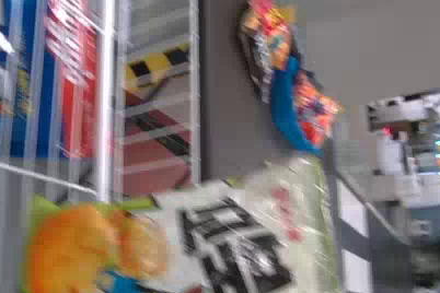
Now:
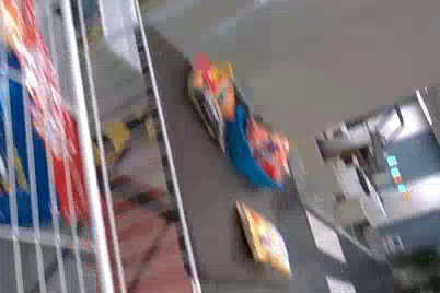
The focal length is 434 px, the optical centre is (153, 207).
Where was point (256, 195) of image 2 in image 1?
[289, 155]
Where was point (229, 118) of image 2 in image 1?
[278, 69]
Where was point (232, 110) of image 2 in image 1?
[284, 62]
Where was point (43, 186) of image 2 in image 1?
[46, 111]
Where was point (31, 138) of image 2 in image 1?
[41, 54]
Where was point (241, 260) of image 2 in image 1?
hidden
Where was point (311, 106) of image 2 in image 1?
[370, 70]
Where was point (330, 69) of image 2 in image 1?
[401, 31]
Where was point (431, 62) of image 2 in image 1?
out of view
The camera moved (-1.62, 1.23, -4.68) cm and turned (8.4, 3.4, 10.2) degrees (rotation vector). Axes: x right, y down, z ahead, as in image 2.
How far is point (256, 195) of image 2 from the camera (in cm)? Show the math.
Same point in image 1: (289, 155)
Lens distortion: small
Without the rotation = (289, 155) rotated by (-8.4, -3.4, -10.2) degrees = (255, 199)
Parallax in y = 199 − 195 = 4 px, too small to triangulate
Estimated depth ≈ 150.1 cm
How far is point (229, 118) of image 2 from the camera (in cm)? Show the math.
Same point in image 1: (278, 69)
Lens distortion: small
Without the rotation = (278, 69) rotated by (-8.4, -3.4, -10.2) degrees = (227, 121)
Parallax in y = 121 − 118 = 3 px, too small to triangulate
Estimated depth ≈ 141.2 cm
